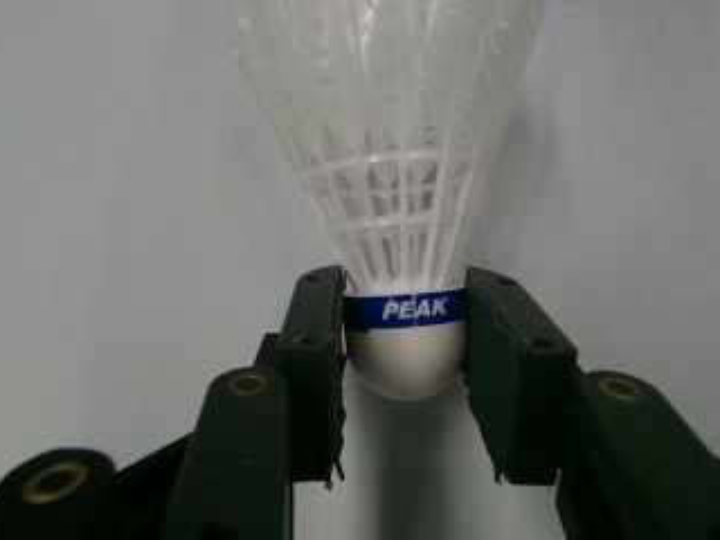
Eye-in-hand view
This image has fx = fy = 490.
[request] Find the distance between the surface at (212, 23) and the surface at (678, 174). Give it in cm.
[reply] 13.4
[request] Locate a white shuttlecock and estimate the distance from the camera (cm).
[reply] (401, 169), 7.2 cm
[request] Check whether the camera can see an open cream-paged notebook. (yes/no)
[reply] No
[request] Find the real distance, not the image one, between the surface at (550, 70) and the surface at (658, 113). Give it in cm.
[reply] 3.0
